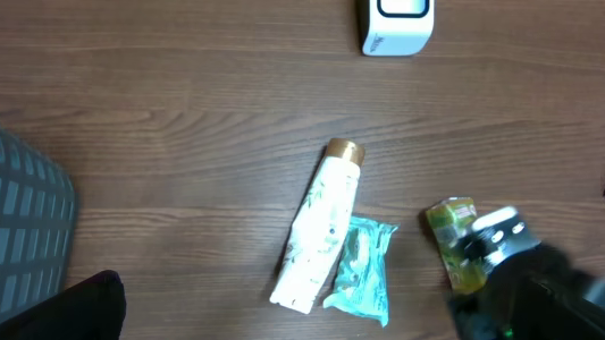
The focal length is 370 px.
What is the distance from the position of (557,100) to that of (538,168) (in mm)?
119

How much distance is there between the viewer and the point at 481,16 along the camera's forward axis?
56.1 cm

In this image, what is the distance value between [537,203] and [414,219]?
0.189m

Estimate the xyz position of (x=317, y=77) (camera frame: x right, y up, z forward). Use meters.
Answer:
(0.021, 0.128, 0.508)

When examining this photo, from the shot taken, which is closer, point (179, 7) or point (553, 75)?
point (179, 7)

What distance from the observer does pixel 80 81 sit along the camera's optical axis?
0.466 m

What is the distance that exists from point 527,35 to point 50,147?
69.5 cm

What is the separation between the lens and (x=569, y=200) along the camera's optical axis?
0.523 meters

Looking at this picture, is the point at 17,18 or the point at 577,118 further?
the point at 577,118

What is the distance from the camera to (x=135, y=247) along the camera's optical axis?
0.440m

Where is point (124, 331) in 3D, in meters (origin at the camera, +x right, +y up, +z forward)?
(-0.201, -0.182, 0.422)

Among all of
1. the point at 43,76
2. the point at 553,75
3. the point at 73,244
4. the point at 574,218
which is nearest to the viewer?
the point at 73,244

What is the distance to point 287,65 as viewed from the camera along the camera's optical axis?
505 mm

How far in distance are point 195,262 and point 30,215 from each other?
17.9 cm

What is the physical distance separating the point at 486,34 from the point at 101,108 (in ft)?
1.839

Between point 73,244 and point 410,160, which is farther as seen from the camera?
point 410,160

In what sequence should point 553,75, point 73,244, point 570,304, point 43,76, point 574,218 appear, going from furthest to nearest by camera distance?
point 553,75
point 574,218
point 43,76
point 73,244
point 570,304

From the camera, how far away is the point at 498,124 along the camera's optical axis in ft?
1.741

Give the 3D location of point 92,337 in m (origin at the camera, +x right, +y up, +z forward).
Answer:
(-0.048, -0.038, 0.086)

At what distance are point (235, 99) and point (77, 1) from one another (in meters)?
0.244

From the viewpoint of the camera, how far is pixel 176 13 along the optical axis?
1.634ft

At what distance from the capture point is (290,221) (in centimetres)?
46.8

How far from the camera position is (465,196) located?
50.4 cm
